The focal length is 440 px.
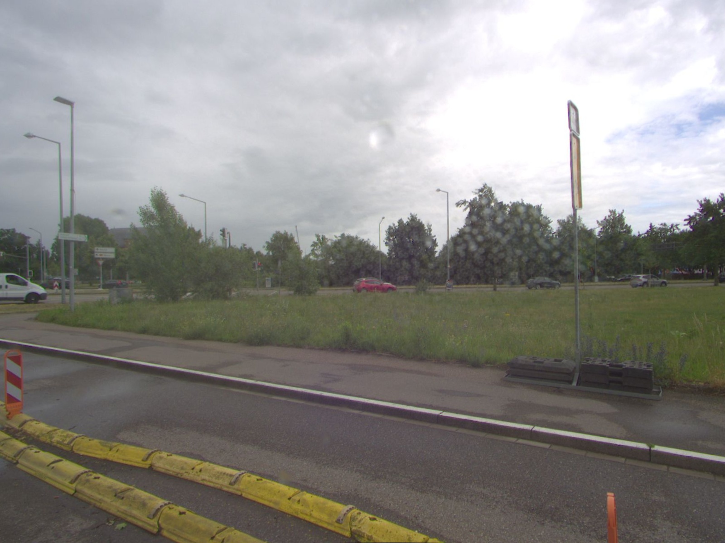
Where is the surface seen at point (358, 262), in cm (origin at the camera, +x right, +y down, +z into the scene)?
(-48, -127, 6697)

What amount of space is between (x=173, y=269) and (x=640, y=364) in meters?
23.8

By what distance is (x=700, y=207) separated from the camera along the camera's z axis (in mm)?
51554

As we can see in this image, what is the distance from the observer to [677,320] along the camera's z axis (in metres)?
14.2

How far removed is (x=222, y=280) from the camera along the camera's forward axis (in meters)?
27.2

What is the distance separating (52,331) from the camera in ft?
42.8

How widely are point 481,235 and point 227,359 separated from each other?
3625 centimetres

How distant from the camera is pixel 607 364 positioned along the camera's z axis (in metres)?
5.42

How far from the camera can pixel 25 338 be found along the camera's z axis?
11991 millimetres

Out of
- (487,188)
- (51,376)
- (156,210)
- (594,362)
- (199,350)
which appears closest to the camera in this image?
(594,362)

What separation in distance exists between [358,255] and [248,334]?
57224 millimetres

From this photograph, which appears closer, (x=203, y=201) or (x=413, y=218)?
(x=203, y=201)

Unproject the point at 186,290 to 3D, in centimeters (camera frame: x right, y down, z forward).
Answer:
(-961, 103, 2520)

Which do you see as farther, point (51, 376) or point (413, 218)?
point (413, 218)

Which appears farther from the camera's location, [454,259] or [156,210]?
[454,259]

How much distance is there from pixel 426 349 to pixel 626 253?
83.2 metres

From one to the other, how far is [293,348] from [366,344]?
65.0 inches

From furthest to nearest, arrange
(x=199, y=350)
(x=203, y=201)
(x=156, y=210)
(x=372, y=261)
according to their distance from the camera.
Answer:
1. (x=372, y=261)
2. (x=203, y=201)
3. (x=156, y=210)
4. (x=199, y=350)

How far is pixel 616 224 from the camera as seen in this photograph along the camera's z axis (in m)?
77.1

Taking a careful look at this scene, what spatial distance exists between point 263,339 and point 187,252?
18.0 meters

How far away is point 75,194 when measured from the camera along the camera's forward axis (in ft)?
59.9

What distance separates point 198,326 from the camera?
11.2m

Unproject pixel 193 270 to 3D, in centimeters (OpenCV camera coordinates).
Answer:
(-913, -4, 2487)
